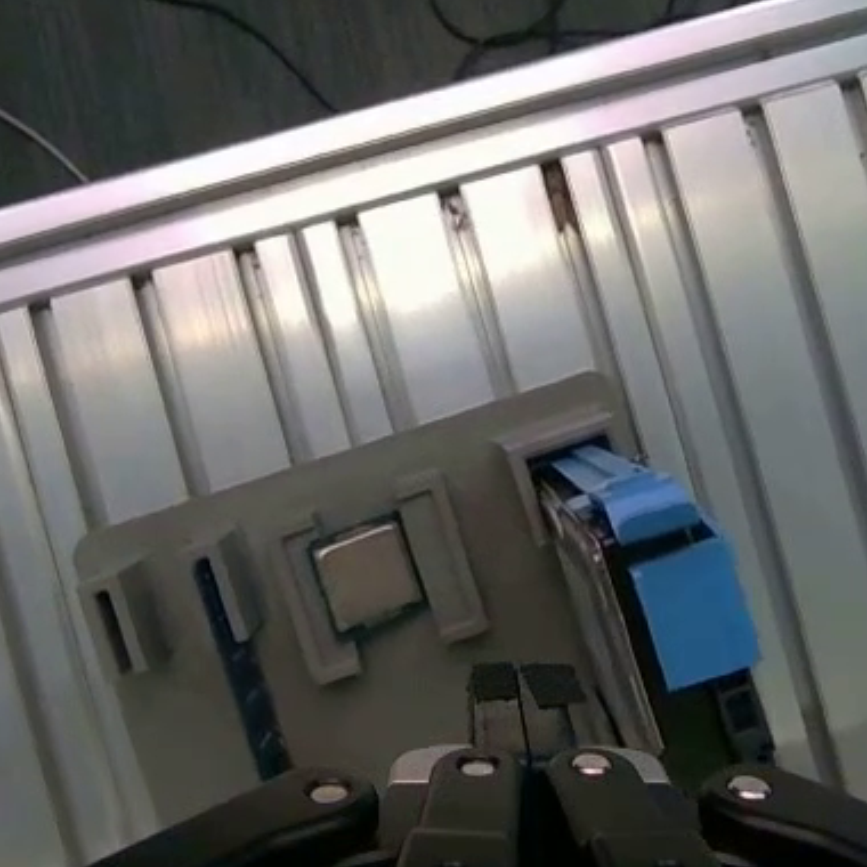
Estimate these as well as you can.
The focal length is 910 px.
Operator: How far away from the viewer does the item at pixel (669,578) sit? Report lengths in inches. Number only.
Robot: 7.1
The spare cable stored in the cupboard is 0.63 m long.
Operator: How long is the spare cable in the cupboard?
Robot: 0.63 m
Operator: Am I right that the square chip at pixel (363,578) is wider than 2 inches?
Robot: No.
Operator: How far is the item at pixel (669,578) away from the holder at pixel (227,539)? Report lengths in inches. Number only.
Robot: 7.3
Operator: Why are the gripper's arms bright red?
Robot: The gripper's arms are black, not bright red.
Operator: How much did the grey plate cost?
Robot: Can't tell from the photo
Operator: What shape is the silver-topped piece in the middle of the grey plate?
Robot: Square
